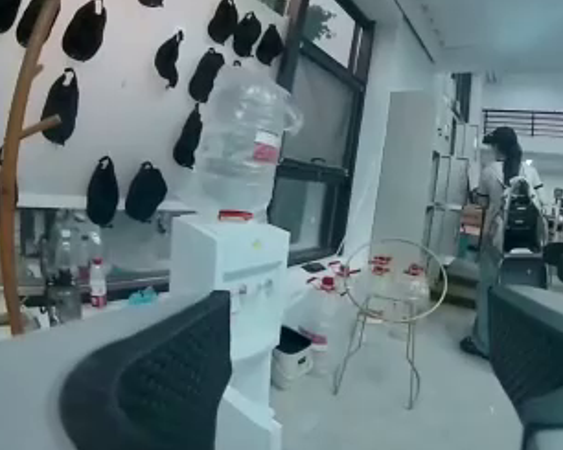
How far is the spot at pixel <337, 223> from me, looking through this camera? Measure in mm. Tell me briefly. The spot at pixel <337, 223> is at a depth of 2415 mm.
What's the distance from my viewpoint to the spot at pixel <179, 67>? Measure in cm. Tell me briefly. The depth of the spot at pixel <179, 67> is 120.0 cm.
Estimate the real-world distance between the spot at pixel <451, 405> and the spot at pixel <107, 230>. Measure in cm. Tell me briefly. Between the spot at pixel <451, 405> and the spot at pixel <107, 230>, the distance is 179.9 cm.
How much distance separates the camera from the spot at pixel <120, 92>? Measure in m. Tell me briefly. The estimated depth of the spot at pixel <120, 92> from the camera is 1.077 m.
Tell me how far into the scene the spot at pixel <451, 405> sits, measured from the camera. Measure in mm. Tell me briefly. The distance from the camera to the spot at pixel <451, 405> is 1166 mm.
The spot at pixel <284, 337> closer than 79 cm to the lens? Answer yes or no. No.
